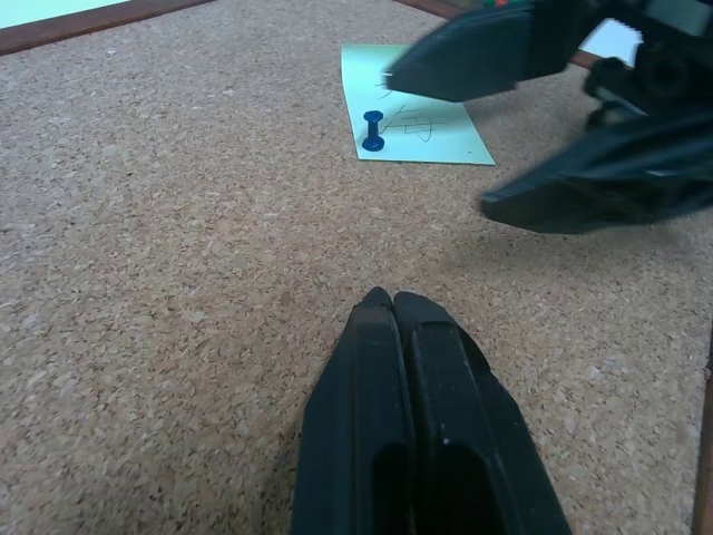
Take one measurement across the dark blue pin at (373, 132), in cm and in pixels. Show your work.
Actual span ~ 1.4 cm
Endpoints: (373, 110), (373, 151)
Apparent span = 151 - 110 = 41 px
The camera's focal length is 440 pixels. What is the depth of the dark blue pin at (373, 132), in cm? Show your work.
Depth = focal length * actual span / apparent span = 440 * 1.4 / 41 = 15.0 cm
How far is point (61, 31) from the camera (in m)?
0.189
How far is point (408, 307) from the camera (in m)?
0.092
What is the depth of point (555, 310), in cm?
11.8
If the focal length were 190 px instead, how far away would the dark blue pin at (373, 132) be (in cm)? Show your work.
Depth = focal length * actual span / apparent span = 190 * 1.4 / 41 = 6.5 cm
